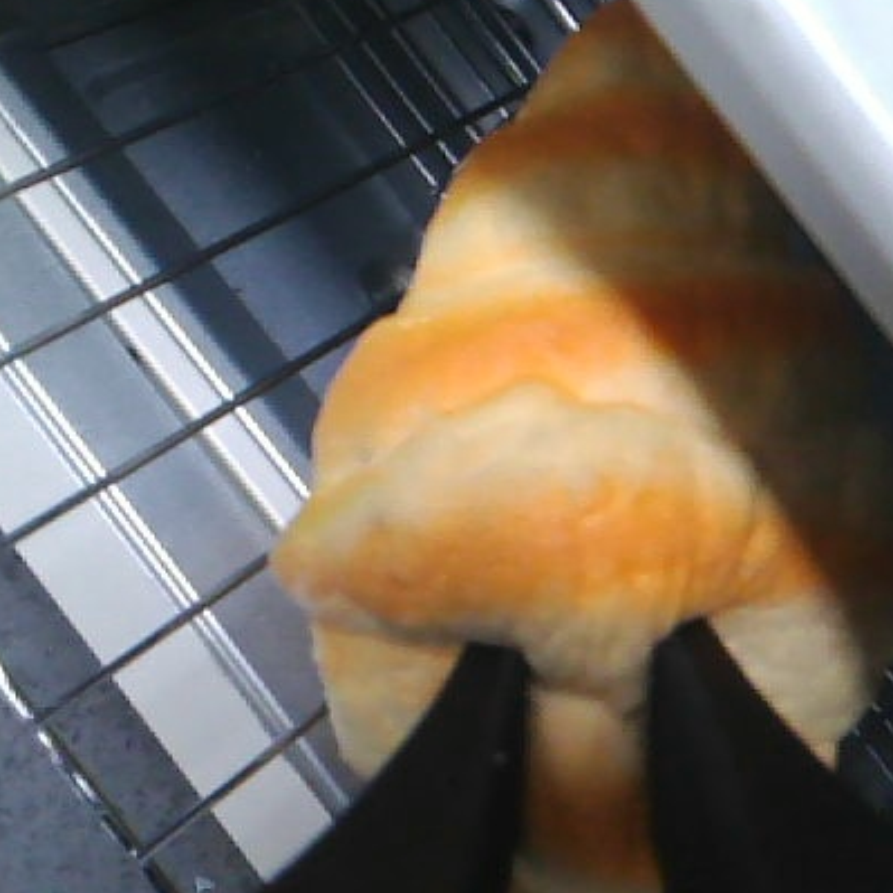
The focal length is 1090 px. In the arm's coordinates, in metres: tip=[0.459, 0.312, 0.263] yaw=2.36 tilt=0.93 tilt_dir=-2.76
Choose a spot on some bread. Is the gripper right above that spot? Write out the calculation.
Bread: at (603, 437)
Spot straight below the gripper: (350, 816)
Offset right in the picture ≈ -0.011 m, after correcting for the viewing angle (in raw pixels, the point is right of the landing spot)
Offset up in the picture ≈ 0.020 m
Picture right, in the arm's axes = (cos(yaw), sin(yaw)) = (cos(2.36), sin(2.36)) = (-0.710, 0.704)
Picture up, in the arm's axes = (-sin(yaw), cos(yaw)) = (-0.704, -0.710)
Move = offset right · picture right + offset up · picture up = -0.011 · (-0.710, 0.704) + 0.020 · (-0.704, -0.710) = (-0.006, -0.022) m
New position = tip + move = (0.459, 0.312) + (-0.006, -0.022) = (0.453, 0.290) m
Length of the move = √((-0.006)² + (-0.022)²) = 0.023 m
Lined up (within 0.02 m)? 0.023 ≥ 0.02, so no
